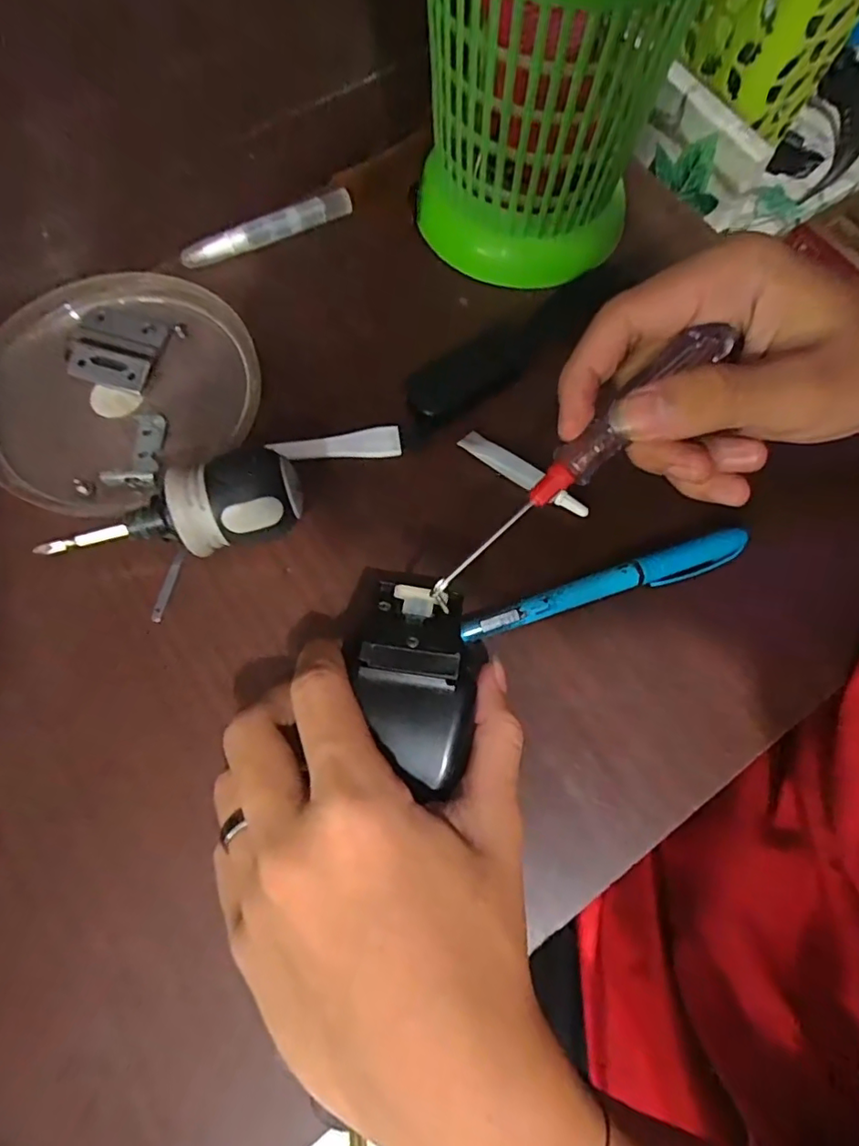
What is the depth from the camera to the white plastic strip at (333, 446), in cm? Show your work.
Edges: (266, 447), (400, 438)
True span across the view ≈ 6.4 cm
Apparent span = √((400 - 266)² + (447 - 438)²) = 134 px
Focal length ≈ 560 px
Distance from the camera = focal length × true span / apparent span = 560 × 6.4 / 134 = 26.7 cm
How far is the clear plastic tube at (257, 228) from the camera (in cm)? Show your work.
Edges: (179, 263), (350, 197)
True span across the view ≈ 10.0 cm
Apparent span = √((350 - 179)² + (263 - 197)²) = 183 px
Distance from the camera = focal length × true span / apparent span = 560 × 10.0 / 183 = 30.6 cm
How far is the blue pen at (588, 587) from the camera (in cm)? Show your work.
Edges: (461, 636), (749, 540)
True span across the view ≈ 13.3 cm
Apparent span = √((749 - 461)² + (636 - 540)²) = 304 px
Distance from the camera = focal length × true span / apparent span = 560 × 13.3 / 304 = 24.5 cm
